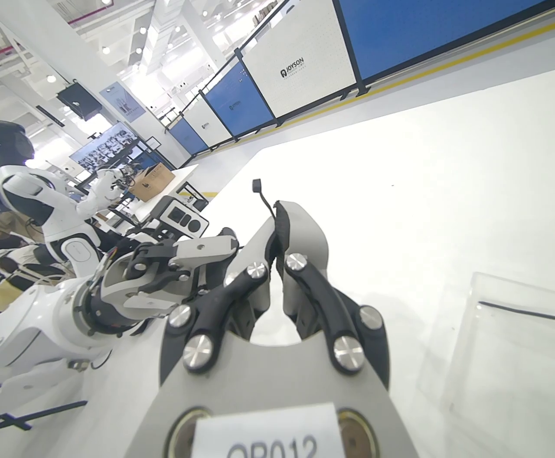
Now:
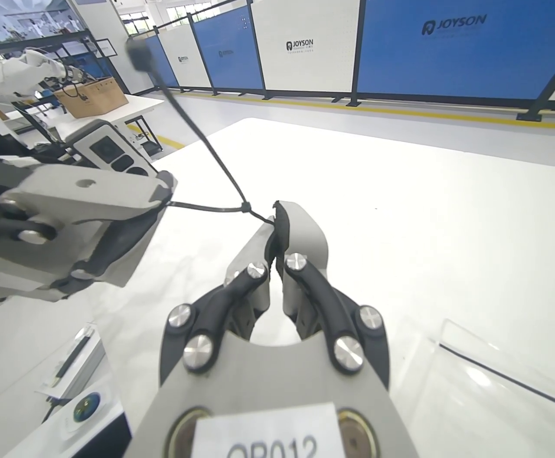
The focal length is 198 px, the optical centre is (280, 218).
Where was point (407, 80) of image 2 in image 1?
[411, 43]
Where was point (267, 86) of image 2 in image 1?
[276, 115]
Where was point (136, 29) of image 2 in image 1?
[169, 119]
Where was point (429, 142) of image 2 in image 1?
[464, 90]
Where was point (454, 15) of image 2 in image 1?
out of view
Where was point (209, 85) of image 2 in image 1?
[230, 136]
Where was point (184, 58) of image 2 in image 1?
[206, 124]
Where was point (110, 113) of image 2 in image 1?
[165, 189]
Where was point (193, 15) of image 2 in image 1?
[204, 89]
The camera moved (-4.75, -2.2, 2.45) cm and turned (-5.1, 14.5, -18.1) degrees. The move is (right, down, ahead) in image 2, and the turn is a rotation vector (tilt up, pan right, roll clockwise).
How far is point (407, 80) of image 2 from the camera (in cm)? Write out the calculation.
Same point in image 1: (411, 43)
Lens distortion: small
Without the rotation = (411, 43) rotated by (5.1, -14.5, 18.1) degrees = (399, 79)
Shift in x = 399 − 407 = -8 px, too small to triangulate
Depth by eye ≈ 176.4 cm
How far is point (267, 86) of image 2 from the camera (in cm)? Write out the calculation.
Same point in image 1: (276, 115)
Lens distortion: small
Without the rotation = (276, 115) rotated by (5.1, -14.5, 18.1) degrees = (262, 86)
Shift in x = 262 − 267 = -5 px, too small to triangulate
Depth by eye ≈ 259.3 cm
